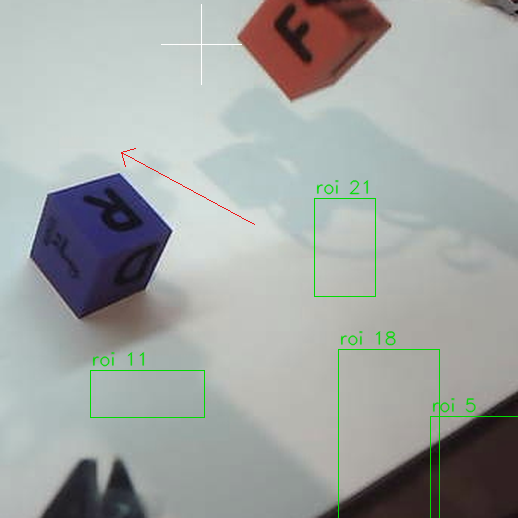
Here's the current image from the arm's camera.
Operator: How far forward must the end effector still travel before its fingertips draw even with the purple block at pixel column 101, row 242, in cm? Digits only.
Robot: 23.7
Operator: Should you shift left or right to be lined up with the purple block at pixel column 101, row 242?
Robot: left
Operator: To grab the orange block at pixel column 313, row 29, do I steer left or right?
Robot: right
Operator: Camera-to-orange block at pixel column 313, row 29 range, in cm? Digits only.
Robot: 36.0
